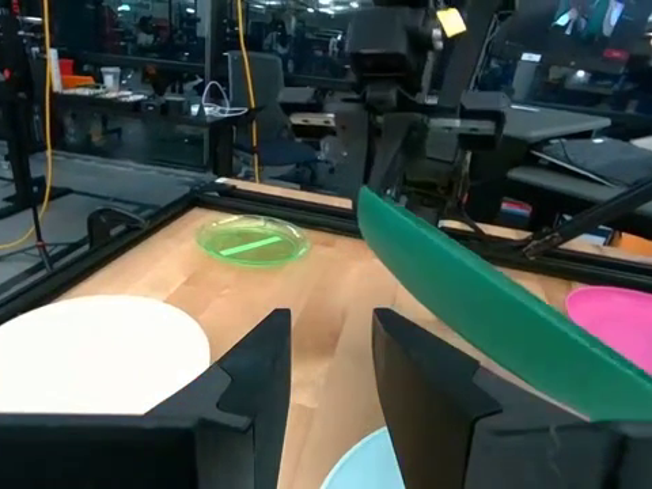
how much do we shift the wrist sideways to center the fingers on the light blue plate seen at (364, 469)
right 3.8 cm
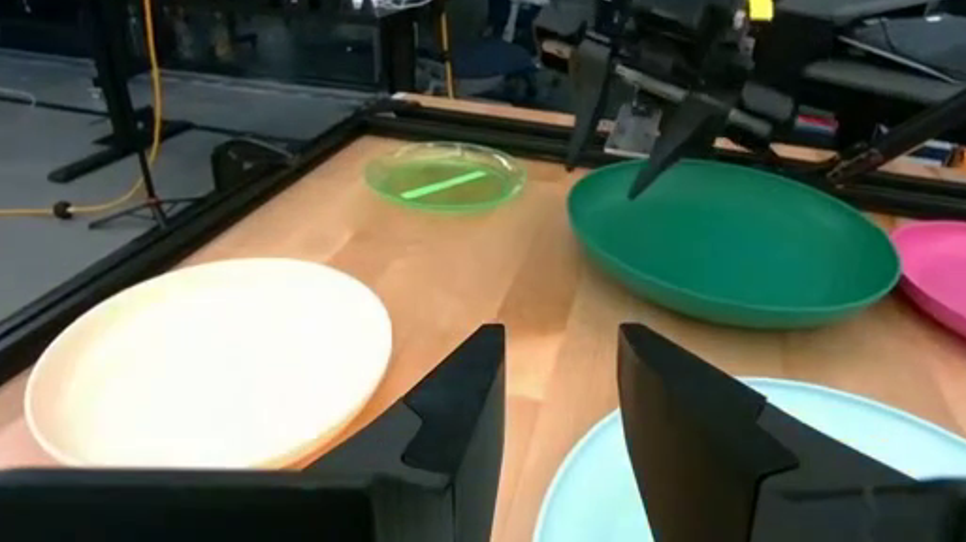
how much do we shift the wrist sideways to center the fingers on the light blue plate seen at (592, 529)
right 2.8 cm
